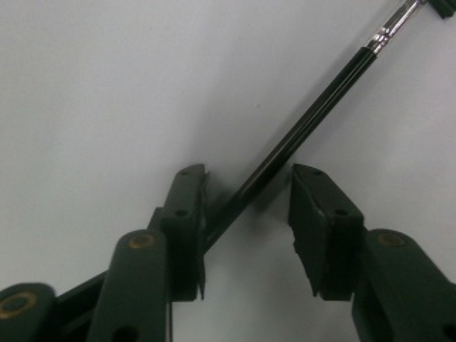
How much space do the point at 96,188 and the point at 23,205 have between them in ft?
0.085

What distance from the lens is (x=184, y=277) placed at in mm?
71

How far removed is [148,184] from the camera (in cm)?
10.5

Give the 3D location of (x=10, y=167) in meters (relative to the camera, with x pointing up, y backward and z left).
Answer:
(0.001, -0.102, 0.073)

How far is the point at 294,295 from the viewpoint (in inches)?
4.49

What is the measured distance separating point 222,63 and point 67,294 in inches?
3.04

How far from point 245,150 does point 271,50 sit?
3.3 centimetres

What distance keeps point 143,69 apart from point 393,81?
0.270ft

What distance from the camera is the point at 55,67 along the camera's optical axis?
97 mm

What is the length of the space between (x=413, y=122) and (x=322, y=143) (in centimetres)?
3.2

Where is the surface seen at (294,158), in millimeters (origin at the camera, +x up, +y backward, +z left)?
(4, -106, -22)

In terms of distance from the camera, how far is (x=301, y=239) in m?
0.084

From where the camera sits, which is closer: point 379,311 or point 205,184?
point 379,311

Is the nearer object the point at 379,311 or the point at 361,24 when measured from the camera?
the point at 379,311

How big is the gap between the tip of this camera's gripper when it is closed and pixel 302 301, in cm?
4.6

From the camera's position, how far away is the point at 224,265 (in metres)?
0.111

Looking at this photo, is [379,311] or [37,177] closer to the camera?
[379,311]

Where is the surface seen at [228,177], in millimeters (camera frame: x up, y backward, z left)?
(-2, -106, 0)

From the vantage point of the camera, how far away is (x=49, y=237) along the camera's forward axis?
106mm

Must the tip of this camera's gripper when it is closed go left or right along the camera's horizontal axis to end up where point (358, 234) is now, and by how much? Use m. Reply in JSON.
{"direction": "right", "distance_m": 0.022}

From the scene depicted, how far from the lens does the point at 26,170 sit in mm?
102

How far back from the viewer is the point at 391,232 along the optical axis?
0.068 metres

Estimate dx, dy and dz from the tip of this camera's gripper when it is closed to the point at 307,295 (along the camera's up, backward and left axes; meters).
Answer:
(-0.038, -0.001, -0.023)

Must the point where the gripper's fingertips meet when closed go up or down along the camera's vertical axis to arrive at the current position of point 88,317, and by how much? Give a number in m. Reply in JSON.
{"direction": "down", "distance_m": 0.021}
